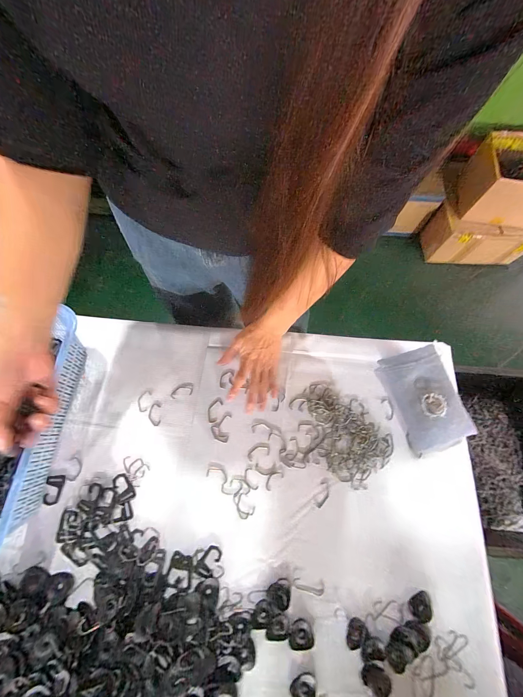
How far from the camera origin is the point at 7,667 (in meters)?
0.338

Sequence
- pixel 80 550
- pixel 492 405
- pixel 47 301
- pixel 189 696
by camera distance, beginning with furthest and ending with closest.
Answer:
pixel 492 405 → pixel 80 550 → pixel 189 696 → pixel 47 301

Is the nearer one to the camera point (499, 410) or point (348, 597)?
point (348, 597)

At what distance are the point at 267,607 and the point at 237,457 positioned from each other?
0.670 feet

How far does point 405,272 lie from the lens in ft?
4.806

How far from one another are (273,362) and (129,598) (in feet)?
1.290

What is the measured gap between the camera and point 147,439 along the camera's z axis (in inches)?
17.92

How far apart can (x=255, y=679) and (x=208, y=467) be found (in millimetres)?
272

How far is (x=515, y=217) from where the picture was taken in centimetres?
105.5

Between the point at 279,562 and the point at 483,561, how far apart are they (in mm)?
315

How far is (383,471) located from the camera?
452 mm

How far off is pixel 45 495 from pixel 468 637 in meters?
0.650

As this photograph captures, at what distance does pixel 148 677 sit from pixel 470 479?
540 millimetres

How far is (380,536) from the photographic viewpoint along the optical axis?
0.423m

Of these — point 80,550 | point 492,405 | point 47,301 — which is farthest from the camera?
point 492,405

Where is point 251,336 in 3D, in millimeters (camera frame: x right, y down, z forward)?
(-17, -20, 468)

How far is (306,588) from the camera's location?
1.300 ft

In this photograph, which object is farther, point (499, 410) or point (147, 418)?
point (499, 410)

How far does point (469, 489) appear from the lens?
0.449 metres

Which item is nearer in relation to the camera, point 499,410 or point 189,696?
point 189,696

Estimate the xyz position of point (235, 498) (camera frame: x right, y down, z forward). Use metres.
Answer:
(-0.041, 0.238, 0.432)

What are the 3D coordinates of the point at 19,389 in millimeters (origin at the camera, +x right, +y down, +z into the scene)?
(-262, 45, 296)

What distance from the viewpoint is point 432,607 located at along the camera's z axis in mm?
395
